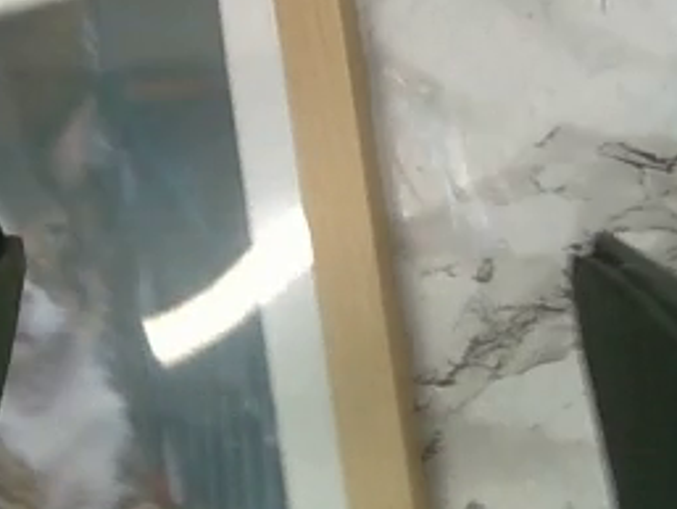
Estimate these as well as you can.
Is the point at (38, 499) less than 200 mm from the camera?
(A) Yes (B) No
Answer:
B
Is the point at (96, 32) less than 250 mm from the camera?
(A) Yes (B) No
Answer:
B
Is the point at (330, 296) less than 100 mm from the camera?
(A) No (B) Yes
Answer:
A
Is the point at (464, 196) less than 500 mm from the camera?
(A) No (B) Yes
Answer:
B
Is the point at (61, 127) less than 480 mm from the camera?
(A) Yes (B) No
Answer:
A
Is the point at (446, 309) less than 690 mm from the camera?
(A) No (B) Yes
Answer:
B
